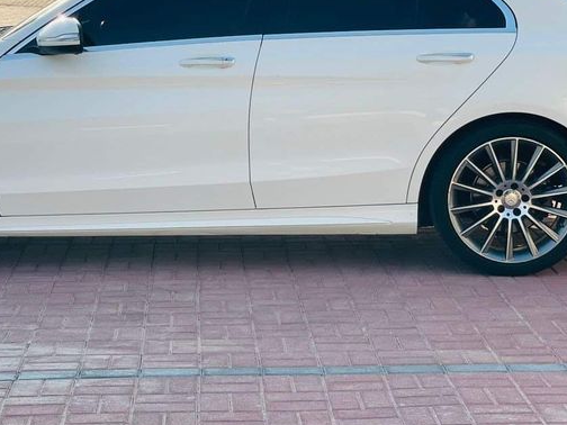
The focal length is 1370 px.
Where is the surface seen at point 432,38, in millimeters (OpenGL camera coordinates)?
(698, 815, -6417)

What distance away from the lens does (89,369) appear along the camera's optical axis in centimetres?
512

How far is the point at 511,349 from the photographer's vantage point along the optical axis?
17.8ft

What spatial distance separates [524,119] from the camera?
253 inches

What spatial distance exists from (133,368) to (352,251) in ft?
7.09

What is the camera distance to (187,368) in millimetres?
5151

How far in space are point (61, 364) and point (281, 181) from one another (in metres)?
1.65

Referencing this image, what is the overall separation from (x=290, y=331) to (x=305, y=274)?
0.95 m

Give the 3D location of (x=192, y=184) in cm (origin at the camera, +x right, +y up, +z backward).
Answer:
(-42, 13, -639)

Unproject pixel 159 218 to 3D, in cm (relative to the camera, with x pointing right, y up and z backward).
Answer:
(-59, -3, -644)

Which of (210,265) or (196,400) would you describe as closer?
(196,400)

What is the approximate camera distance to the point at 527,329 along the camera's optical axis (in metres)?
5.71

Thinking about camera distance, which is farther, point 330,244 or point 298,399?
point 330,244

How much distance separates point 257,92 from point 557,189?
148 centimetres

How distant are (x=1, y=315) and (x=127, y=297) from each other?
595 mm

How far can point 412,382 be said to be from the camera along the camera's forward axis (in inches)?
197

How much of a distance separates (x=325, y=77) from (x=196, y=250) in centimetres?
126

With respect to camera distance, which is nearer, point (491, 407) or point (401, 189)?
point (491, 407)

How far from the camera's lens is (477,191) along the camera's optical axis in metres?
6.44

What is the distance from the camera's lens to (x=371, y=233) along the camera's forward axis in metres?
6.46

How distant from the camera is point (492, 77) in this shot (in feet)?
20.8
